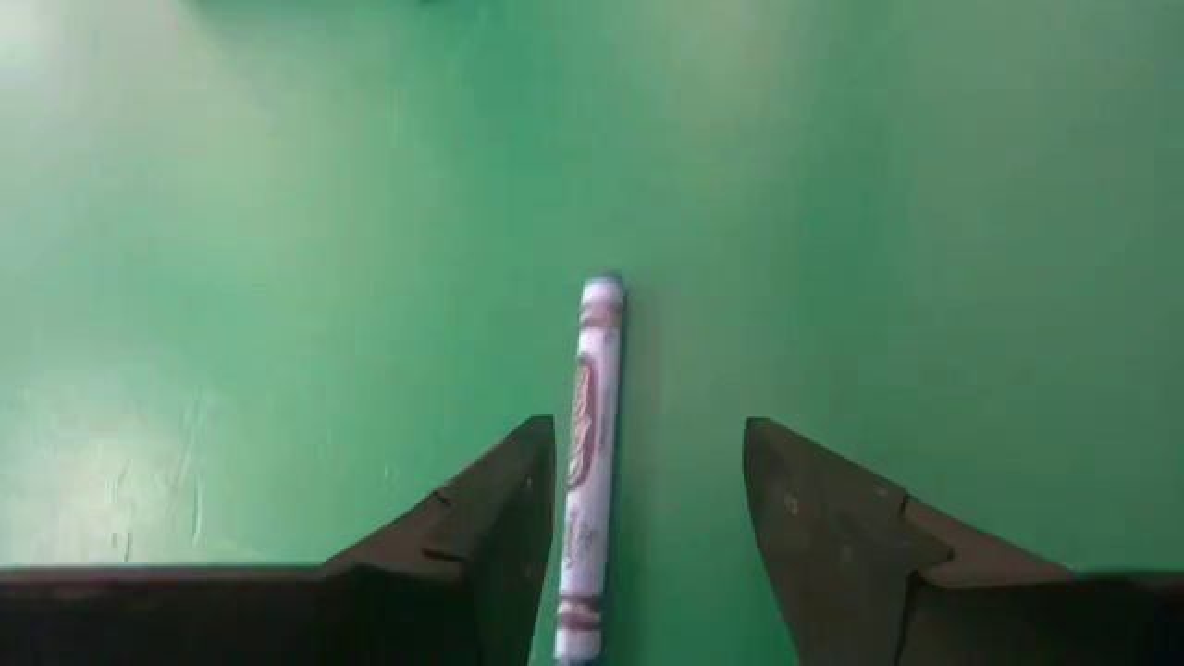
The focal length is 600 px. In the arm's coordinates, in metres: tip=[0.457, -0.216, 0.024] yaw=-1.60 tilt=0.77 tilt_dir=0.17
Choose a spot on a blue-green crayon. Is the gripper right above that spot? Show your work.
Blue-green crayon: pixel (589, 463)
Going straight down, the gripper lands at: (661, 461)
Offset right in the image ≈ -0.014 m
Offset up in the image ≈ 0.000 m
Image right, in the arm's axes = (cos(yaw), sin(yaw)) = (cos(-1.60), sin(-1.60)) = (-0.029, -1.000)
Image up, in the arm's axes = (-sin(yaw), cos(yaw)) = (1.000, -0.029)
Move = offset right * image right + offset up * image up = -0.014 * (-0.029, -1.000) + 0.000 * (1.000, -0.029) = (0.000, 0.014) m
Goal = tip + move = (0.457, -0.216) + (0.000, 0.014) = (0.457, -0.202) m
Distance to move = sqrt(0.000^2 + 0.014^2) = 0.014 m
Lined up (within 0.02 m)? 0.014 < 0.02, so yes
